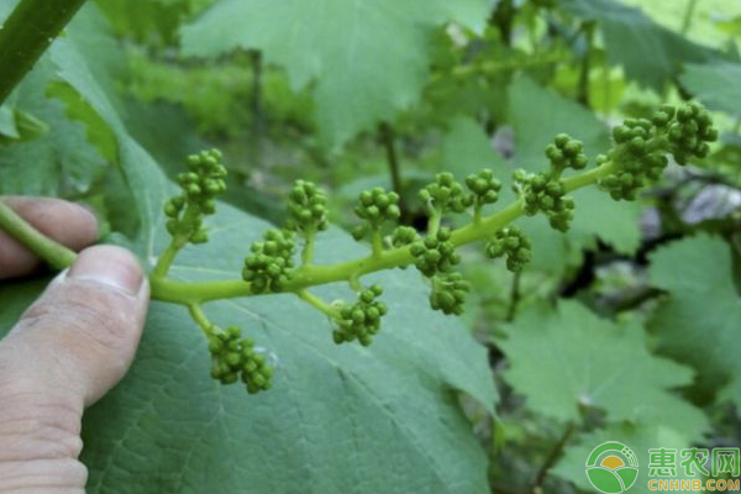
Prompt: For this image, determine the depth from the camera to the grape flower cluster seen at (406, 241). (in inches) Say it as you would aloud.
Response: twelve inches

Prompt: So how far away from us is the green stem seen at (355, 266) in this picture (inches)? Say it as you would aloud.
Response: twelve inches

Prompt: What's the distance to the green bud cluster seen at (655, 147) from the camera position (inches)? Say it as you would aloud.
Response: eleven inches

